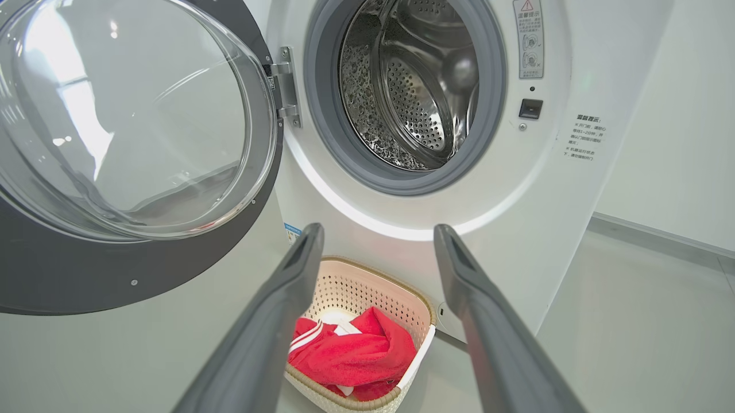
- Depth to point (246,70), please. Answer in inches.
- 16.5 in.
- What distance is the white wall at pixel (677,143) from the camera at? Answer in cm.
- 64.0 cm.
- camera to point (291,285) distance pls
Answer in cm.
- 7.8 cm.
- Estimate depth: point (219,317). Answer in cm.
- 63.0 cm.
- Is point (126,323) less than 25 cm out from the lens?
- No.
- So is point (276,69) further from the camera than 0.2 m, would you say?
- Yes.
